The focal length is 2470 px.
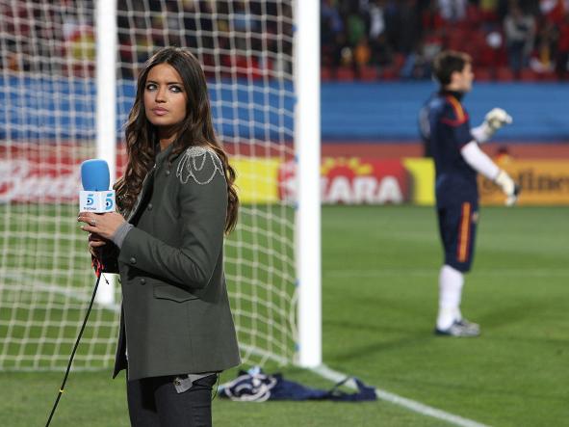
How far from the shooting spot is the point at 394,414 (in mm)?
12588

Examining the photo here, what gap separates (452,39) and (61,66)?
2322cm

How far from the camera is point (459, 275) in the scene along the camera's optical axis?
1808 centimetres

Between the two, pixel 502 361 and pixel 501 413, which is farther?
pixel 502 361

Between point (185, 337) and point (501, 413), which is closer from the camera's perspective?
point (185, 337)

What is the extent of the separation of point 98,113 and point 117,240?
13204mm

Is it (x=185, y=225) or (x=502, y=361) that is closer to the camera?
(x=185, y=225)

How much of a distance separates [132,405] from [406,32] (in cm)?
5178

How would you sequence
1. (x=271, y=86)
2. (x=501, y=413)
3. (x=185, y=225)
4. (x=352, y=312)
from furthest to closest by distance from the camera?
(x=271, y=86) > (x=352, y=312) > (x=501, y=413) > (x=185, y=225)

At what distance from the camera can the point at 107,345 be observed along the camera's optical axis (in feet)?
56.4

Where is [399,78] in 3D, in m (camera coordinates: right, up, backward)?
(2.75, 3.23, -59.23)

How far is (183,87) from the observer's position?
701 centimetres

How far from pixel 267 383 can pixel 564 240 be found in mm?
20446

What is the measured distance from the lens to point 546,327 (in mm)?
19007

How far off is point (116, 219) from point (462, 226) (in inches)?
441

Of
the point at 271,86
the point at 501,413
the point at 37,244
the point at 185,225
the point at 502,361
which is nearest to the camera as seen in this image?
the point at 185,225

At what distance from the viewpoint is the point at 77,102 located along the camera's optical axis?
1729 inches

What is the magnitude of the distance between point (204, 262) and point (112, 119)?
13.2 m

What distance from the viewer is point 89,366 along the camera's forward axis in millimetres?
15613

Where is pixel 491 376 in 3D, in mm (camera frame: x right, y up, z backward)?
(1248, -981, -14887)

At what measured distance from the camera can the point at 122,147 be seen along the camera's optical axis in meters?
33.3

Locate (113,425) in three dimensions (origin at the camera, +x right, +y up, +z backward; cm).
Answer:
(-85, -105, -1220)

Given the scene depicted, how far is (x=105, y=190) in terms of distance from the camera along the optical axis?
6.83 metres
